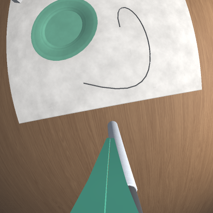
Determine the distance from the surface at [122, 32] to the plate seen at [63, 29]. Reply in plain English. Approximately 6.6 in.
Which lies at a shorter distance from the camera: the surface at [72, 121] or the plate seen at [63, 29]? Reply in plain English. Should be the plate seen at [63, 29].
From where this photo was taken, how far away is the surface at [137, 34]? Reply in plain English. I'd estimate 12.4 in.
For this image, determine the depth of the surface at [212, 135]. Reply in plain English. 47.4 in from the camera.
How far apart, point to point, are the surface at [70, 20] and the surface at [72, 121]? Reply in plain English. approx 36.5 in
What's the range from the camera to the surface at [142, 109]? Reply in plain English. Somewhere near 43.7 in.
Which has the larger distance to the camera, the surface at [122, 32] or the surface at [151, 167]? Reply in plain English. It would be the surface at [151, 167].
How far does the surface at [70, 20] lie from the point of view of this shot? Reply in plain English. Its depth is about 11.7 in.
